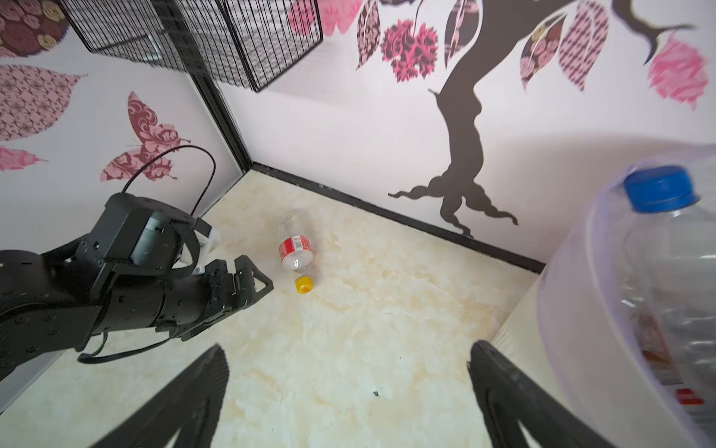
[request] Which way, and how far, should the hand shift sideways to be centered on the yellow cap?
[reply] left by 0.083m
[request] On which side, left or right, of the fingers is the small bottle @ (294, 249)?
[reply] left
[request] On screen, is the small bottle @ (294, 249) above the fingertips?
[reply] yes
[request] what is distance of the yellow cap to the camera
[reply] 0.450m
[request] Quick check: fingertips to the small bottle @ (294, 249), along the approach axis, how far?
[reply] 0.333m
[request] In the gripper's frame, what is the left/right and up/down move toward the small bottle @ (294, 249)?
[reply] left by 0.106m, down by 0.177m
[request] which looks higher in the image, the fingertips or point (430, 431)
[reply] the fingertips
